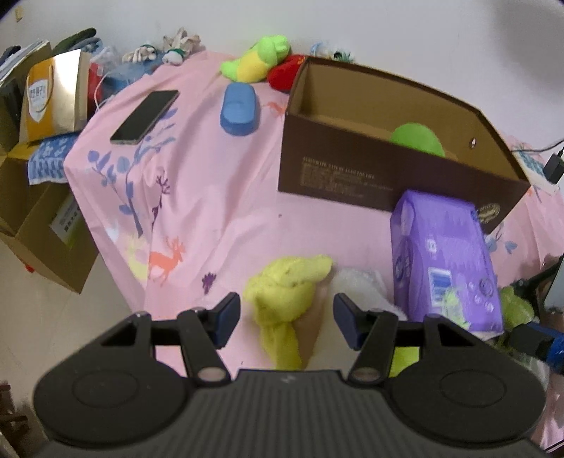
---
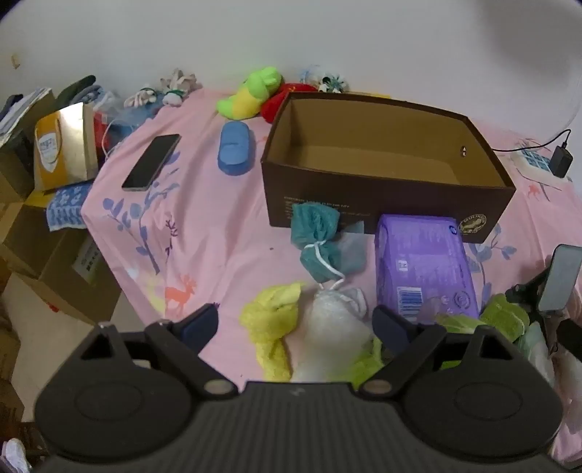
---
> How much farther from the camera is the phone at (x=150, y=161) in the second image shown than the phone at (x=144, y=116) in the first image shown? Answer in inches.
3.3
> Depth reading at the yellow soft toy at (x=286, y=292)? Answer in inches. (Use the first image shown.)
8.0
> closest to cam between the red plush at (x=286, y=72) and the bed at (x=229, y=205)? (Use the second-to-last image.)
bed
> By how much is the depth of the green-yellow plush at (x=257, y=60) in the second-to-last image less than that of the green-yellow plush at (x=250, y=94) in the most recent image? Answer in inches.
2.7
